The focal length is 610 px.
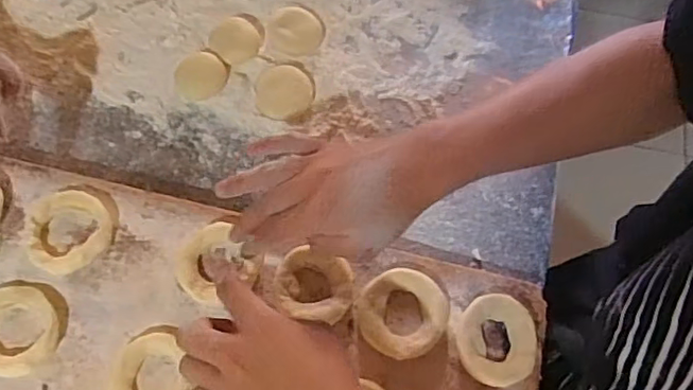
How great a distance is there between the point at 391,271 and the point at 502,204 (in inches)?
5.00

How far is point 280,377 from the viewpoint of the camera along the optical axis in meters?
0.373

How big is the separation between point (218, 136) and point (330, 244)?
0.649 feet

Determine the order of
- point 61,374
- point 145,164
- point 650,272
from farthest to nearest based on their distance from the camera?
point 145,164 → point 61,374 → point 650,272

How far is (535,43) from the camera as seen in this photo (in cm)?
61.1

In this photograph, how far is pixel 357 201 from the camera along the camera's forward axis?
420 mm

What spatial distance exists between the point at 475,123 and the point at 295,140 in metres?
0.135

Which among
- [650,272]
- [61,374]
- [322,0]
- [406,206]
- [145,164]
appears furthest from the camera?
[322,0]

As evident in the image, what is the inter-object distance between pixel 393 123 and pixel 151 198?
0.229 metres

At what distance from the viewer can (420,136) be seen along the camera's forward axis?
1.409 ft

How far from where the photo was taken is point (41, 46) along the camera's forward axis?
0.593m

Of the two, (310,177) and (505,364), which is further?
(505,364)

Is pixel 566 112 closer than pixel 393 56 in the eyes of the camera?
Yes

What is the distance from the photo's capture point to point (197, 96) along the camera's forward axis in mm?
574

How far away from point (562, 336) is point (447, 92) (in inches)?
9.79

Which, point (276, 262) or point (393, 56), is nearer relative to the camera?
point (276, 262)

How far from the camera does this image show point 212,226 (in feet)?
1.663

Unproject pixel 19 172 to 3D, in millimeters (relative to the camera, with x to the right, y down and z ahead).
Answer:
(-278, -19, 524)

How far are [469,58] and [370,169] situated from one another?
9.56 inches

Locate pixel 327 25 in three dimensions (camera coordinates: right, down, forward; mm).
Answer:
(-19, -170, 612)

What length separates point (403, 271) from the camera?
50.1cm

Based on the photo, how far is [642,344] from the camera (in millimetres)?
376

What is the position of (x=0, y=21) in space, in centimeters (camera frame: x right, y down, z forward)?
(-33.8, -16.9, 60.1)
